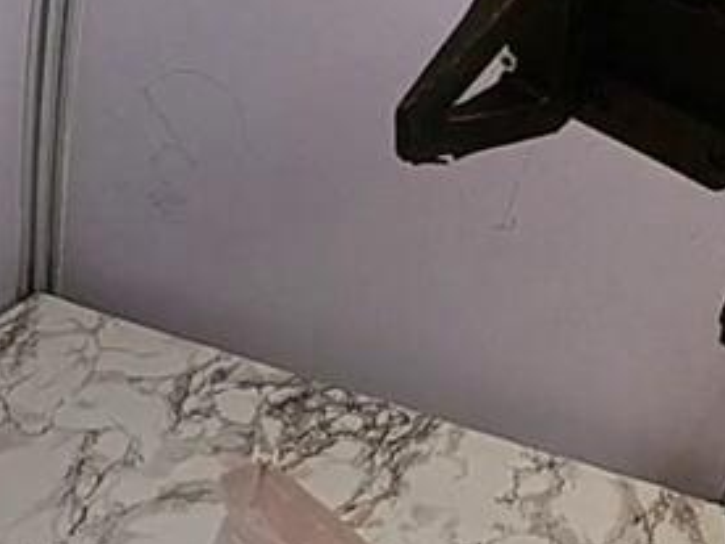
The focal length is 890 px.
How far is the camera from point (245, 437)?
70.8cm

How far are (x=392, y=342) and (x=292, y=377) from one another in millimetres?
97

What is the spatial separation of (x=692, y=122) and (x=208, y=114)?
620 mm

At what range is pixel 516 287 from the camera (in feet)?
2.523

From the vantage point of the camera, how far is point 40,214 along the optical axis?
85.9 centimetres

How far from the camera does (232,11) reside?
75.5 centimetres

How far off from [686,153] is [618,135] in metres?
0.022

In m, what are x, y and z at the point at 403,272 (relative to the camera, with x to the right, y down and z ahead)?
(0.036, 0.000, 0.793)

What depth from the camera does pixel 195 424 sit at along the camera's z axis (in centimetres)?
71.0

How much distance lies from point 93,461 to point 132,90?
13.94 inches

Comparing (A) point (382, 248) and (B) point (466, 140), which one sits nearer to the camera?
(B) point (466, 140)

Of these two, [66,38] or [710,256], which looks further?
[66,38]

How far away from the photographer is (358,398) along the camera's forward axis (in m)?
0.793

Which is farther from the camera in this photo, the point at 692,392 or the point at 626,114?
the point at 692,392

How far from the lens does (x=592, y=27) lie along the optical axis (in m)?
0.233

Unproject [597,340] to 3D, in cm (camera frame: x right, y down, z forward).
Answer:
(20.8, 5.8, 76.4)

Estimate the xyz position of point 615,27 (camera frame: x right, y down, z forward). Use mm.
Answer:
(69, -68, 233)

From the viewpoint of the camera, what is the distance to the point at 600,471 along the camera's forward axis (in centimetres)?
75.3

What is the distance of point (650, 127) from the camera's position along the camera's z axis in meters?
0.236

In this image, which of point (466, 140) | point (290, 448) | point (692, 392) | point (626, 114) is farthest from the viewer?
point (692, 392)

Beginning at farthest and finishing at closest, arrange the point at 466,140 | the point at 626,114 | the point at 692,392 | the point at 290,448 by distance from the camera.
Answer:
the point at 692,392
the point at 290,448
the point at 626,114
the point at 466,140

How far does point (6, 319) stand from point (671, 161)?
2.356 feet

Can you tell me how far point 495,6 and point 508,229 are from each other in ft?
1.851
